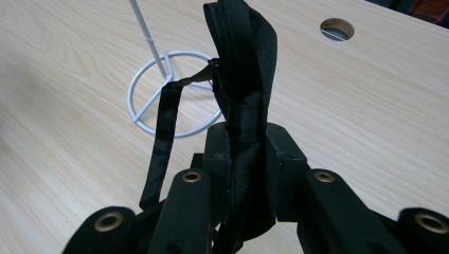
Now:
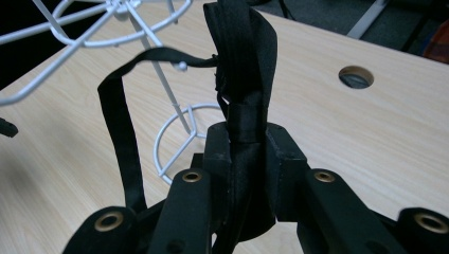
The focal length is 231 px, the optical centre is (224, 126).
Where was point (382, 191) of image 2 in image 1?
[354, 135]
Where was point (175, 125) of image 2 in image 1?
[150, 73]
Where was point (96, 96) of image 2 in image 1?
[61, 41]
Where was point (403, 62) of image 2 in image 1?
[383, 17]
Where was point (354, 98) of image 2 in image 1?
[333, 50]
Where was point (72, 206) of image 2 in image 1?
[39, 153]
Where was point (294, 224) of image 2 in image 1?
hidden
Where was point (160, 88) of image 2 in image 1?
[134, 34]
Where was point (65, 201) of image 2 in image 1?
[30, 148]
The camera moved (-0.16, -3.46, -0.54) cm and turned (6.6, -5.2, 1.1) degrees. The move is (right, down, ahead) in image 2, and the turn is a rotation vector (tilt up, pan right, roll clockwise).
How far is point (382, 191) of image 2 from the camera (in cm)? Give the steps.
Same point in image 1: (354, 135)
Lens distortion: small
With the camera's turn undone = (354, 135) rotated by (-6.6, 5.2, -1.1) degrees = (385, 160)
Shift in y = 160 - 191 = -31 px
Pixels from centre = 160 - 126 = 34 px
Depth = (focal length * move down - pixels from centre * move ahead) / shift = (231 * (-3.46) - 34 * (-0.54)) / (-31) = (-799.26 - (-18.36)) / (-31) = -780.9 / (-31) = 25.2 cm
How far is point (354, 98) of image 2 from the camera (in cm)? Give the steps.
Same point in image 1: (333, 50)
Lens distortion: small
With the camera's turn undone = (333, 50) rotated by (-6.6, 5.2, -1.1) degrees = (355, 73)
Shift in y = 73 - 98 = -25 px
Pixels from centre = 73 - 126 = -53 px
Depth = (focal length * move down - pixels from centre * move ahead) / shift = (231 * (-3.46) - (-53) * (-0.54)) / (-25) = (-799.26 - 28.62) / (-25) = -827.88 / (-25) = 33.1 cm
